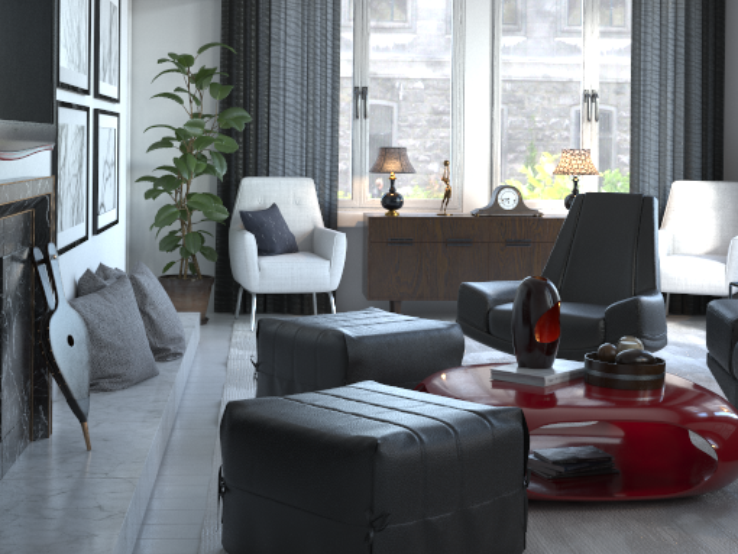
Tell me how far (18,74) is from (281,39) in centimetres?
470

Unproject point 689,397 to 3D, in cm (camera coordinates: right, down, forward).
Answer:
(93, 35, 382)

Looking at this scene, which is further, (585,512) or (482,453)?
(585,512)

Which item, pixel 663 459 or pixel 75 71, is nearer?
pixel 663 459

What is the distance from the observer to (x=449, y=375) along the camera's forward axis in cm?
414

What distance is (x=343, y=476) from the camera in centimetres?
291

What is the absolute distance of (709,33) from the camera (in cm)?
779

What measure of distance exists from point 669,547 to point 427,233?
4.15 metres

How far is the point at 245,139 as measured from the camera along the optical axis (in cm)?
759

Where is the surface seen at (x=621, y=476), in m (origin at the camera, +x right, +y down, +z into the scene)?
(0.77, 0.60, 4.02)

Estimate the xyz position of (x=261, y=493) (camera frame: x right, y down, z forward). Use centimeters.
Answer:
(-26, 51, 310)

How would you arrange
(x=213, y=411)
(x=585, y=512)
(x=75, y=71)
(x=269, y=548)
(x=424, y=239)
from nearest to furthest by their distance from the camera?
1. (x=269, y=548)
2. (x=585, y=512)
3. (x=75, y=71)
4. (x=213, y=411)
5. (x=424, y=239)

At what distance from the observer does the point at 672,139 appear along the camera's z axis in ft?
25.7

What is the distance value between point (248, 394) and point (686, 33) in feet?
13.1

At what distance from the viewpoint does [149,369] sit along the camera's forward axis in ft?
15.5

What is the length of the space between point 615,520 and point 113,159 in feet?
10.2

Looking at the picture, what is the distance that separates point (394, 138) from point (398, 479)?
16.6 ft

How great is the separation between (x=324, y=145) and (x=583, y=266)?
242 cm

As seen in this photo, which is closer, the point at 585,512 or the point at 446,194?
the point at 585,512

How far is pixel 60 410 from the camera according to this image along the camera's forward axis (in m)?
4.19

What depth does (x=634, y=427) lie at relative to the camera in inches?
176

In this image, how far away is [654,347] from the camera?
16.6 feet

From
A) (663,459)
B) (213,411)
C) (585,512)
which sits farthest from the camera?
(213,411)
